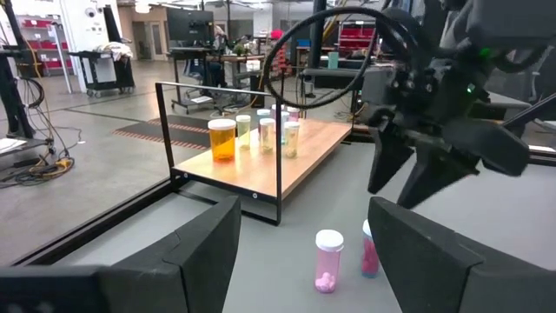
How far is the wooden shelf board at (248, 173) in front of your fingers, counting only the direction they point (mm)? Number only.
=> 311
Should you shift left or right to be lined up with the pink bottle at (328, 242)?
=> right
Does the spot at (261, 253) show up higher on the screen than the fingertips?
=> No.
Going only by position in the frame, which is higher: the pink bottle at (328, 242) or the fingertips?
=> The fingertips.
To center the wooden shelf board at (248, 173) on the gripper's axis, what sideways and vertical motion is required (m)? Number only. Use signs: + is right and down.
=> [-0.062, 0.117]
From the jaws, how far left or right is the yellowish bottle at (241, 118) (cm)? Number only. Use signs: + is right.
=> -8.3
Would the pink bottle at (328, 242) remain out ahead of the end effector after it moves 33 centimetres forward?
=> No.
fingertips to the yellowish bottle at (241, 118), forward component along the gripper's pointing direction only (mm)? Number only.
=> 420
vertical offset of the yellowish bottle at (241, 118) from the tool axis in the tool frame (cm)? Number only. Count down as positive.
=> 5.3
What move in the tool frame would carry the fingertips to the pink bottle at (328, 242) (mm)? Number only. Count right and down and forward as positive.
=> [37, 115, 135]
